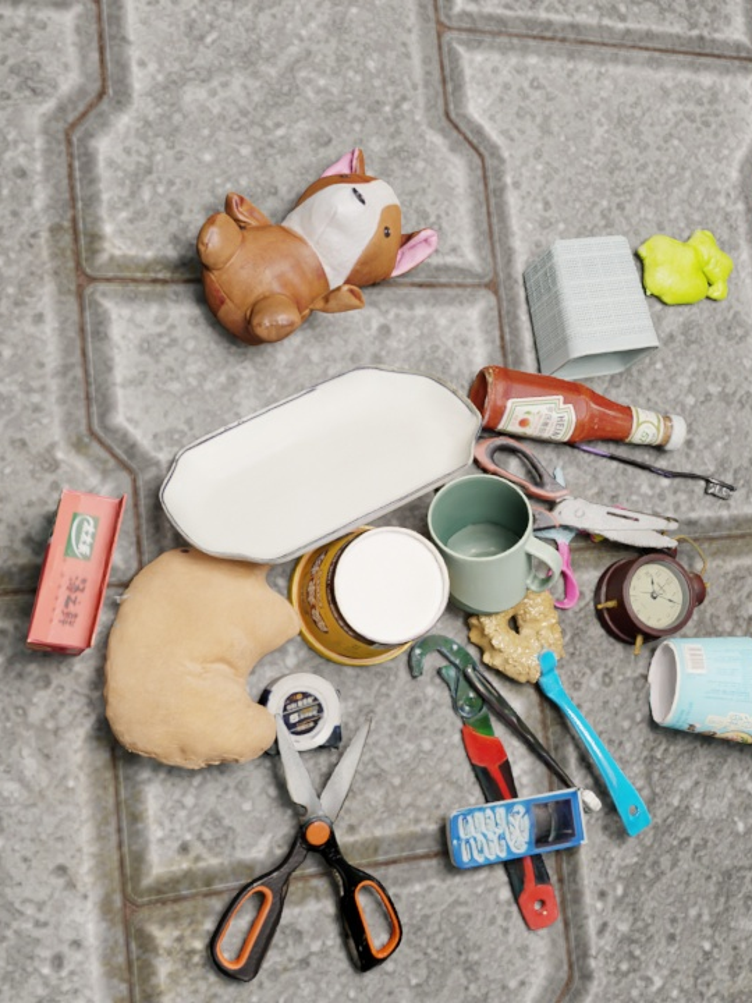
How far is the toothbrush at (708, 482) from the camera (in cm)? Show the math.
Edge pixels: (568, 445), (733, 492)
Physical size across the line of sight ≈ 16.4 cm
Size in pixels = √((733 − 568)² + (492 − 445)²) = 172 px
Focal length ≈ 1280 px
Depth = focal length × physical size ÷ size in pixels = 1280 × 16.4 ÷ 172 = 122.0 cm
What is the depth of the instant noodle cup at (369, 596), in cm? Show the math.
Edge pixels: (288, 596), (449, 596)
Physical size across the line of sight ≈ 13.1 cm
Size in pixels = 449 − 288 = 161 px
Depth = focal length × physical size ÷ size in pixels = 1280 × 13.1 ÷ 161 = 104.1 cm
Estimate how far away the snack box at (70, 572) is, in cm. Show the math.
Edge pixels: (94, 493), (57, 653)
Physical size across the line of sight ≈ 12.1 cm
Size in pixels = √((94 − 57)² + (653 − 493)²) = 164 px
Depth = focal length × physical size ÷ size in pixels = 1280 × 12.1 ÷ 164 = 94.4 cm
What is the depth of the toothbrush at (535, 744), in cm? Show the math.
Edge pixels: (464, 667), (599, 810)
Physical size across the line of sight ≈ 17.3 cm
Size in pixels = √((599 − 464)² + (810 − 667)²) = 197 px
Depth = focal length × physical size ÷ size in pixels = 1280 × 17.3 ÷ 197 = 112.4 cm
